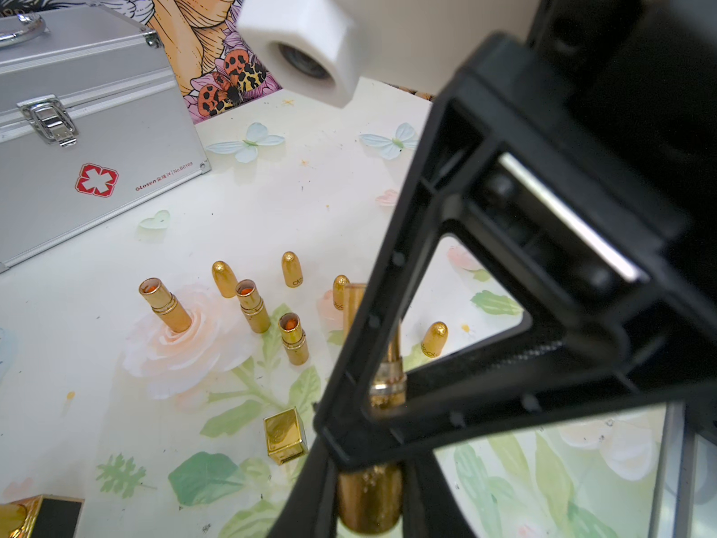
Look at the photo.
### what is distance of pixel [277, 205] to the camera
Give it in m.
0.416 metres

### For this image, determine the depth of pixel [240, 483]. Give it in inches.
9.1 inches

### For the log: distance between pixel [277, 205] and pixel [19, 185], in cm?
24.9 centimetres

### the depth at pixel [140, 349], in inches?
11.6 inches

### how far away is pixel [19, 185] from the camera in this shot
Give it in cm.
31.6 centimetres

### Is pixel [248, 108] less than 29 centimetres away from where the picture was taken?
No

